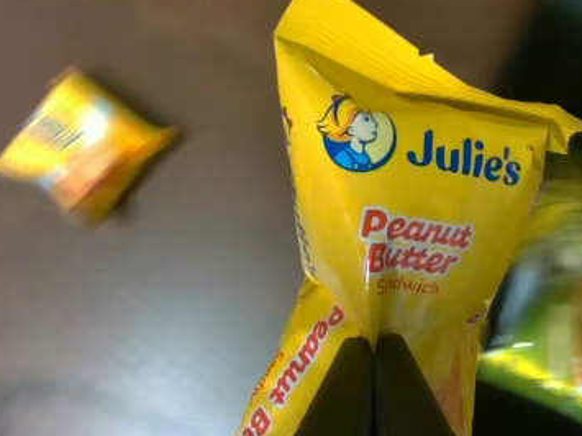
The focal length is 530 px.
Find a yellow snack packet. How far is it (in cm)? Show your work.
Location: (81, 149)
Endpoints: (29, 118), (132, 179)
Size in the image = √((132 − 29)² + (179 − 118)²) = 120 px
Actual size ≈ 6.1 cm
Depth = focal length × actual size / size in the image = 530 × 6.1 / 120 = 26.9 cm
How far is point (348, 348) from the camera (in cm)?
8.5
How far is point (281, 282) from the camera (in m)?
0.271
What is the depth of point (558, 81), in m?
0.266
